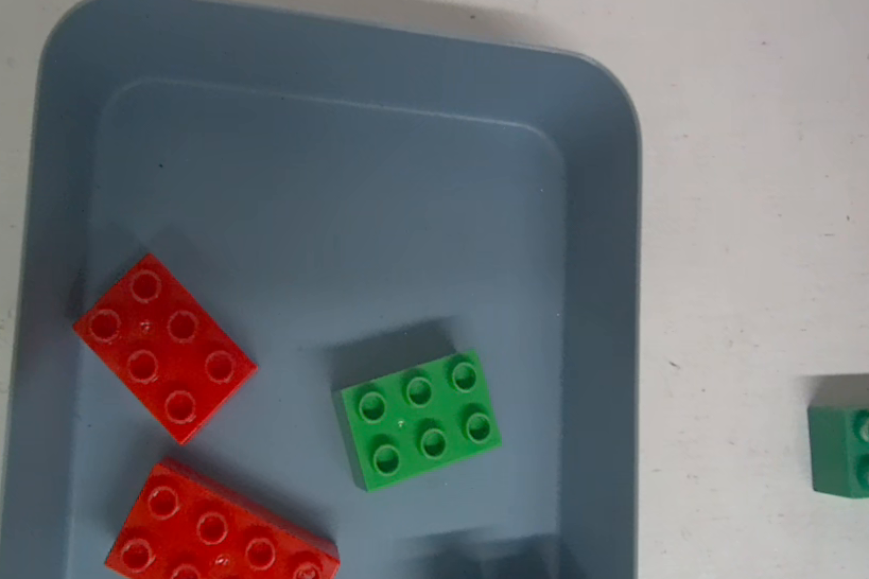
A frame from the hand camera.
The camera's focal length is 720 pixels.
### Is the breadth of the bright green brick @ (419, 418) smaller than 0.05 meters? Yes or no?
yes

### Sanity check: how long is the bright green brick @ (419, 418) really? Answer in a sentence.
It's about 0.048 meters long.

### The bright green brick @ (419, 418) to the grey-blue tray @ (383, 188), how far? Answer in a sentence.
I get 0.080 meters.

### What's the distance to the grey-blue tray from the camera position? Tell me briefly.
0.257 meters from the camera.

